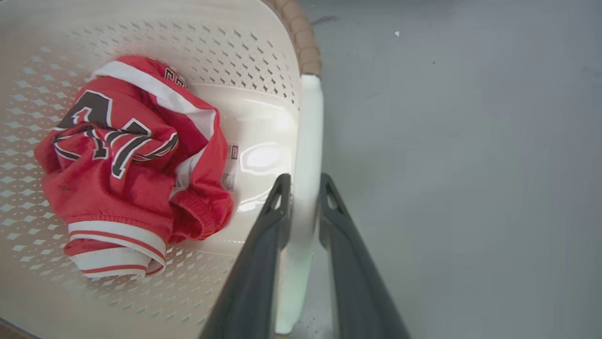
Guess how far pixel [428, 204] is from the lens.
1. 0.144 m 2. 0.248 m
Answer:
2
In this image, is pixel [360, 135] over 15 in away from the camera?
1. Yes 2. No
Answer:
2
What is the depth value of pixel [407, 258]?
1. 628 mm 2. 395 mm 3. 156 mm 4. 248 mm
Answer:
4
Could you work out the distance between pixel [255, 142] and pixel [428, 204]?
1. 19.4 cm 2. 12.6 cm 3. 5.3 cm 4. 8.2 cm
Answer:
1
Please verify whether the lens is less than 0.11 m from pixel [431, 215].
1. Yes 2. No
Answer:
2
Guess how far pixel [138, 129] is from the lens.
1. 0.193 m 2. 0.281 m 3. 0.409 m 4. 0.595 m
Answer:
1
